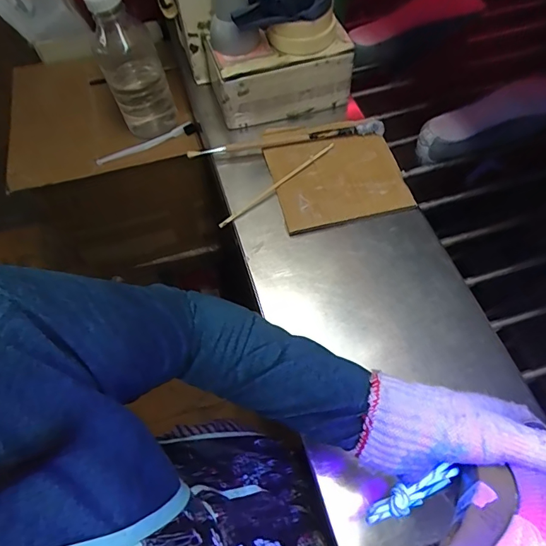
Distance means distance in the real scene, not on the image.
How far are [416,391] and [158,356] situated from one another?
17.2cm

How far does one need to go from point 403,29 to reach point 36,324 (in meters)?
0.852

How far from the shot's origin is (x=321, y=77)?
2.050 feet

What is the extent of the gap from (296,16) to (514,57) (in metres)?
0.505

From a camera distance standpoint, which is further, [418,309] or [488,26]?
[488,26]

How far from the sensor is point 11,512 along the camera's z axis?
16.1 centimetres

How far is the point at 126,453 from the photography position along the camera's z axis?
0.218 meters

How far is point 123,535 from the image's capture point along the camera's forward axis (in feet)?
0.641

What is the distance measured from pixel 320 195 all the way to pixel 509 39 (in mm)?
596

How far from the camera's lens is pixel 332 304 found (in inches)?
19.82

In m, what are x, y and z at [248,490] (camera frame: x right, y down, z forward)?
(-0.025, 0.220, 0.442)

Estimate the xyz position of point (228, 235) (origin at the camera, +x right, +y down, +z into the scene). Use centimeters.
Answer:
(-9.8, -8.2, 97.6)

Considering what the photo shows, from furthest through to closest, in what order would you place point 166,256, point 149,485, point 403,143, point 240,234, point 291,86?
point 166,256, point 403,143, point 291,86, point 240,234, point 149,485

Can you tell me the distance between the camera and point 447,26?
0.827 meters

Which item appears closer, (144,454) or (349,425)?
(144,454)

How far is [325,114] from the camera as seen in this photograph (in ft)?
2.229

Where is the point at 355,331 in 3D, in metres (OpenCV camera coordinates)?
(0.092, 0.064, 0.486)

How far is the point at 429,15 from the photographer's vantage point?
0.822 metres

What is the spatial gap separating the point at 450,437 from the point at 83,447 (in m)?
0.211

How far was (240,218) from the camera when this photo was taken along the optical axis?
0.576 meters

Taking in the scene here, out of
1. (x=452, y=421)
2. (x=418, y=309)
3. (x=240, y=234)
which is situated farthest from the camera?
(x=240, y=234)

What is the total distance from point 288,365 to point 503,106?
561mm

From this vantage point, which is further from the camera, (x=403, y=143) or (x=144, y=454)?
(x=403, y=143)
